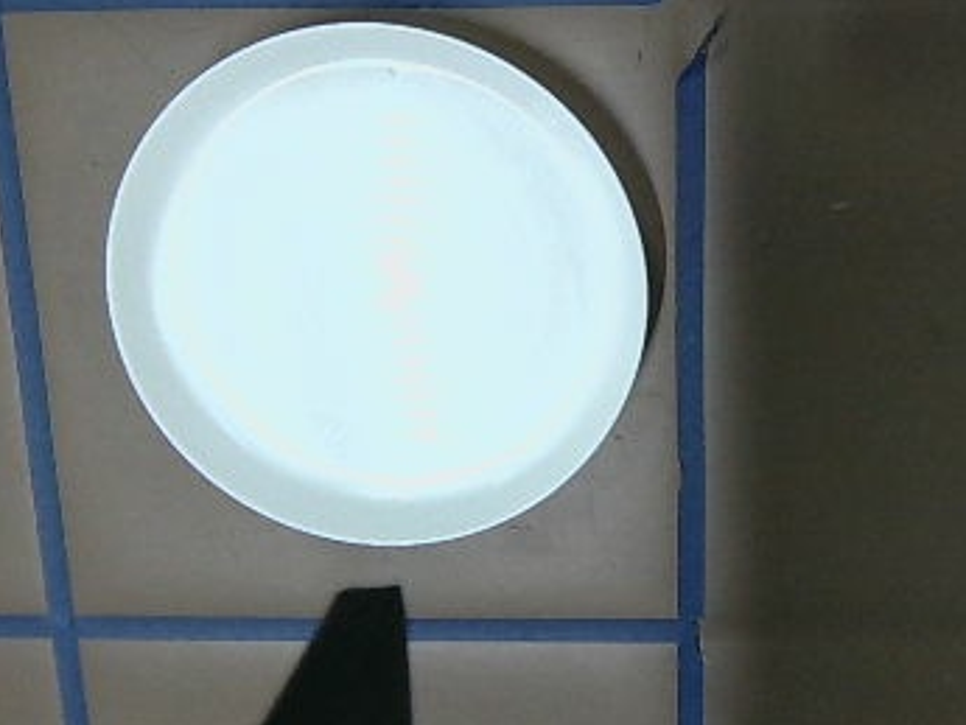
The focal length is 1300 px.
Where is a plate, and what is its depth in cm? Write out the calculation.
Pixel: (376, 275)
Endpoints: (107, 284), (645, 284)
Size in the image = 645 - 107 = 538 px
Actual size: about 18.4 cm
Depth = focal length * actual size / size in the image = 1300 * 18.4 / 538 = 44.5 cm
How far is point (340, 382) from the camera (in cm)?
45.9
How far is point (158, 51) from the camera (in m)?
0.44
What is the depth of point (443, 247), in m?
0.45
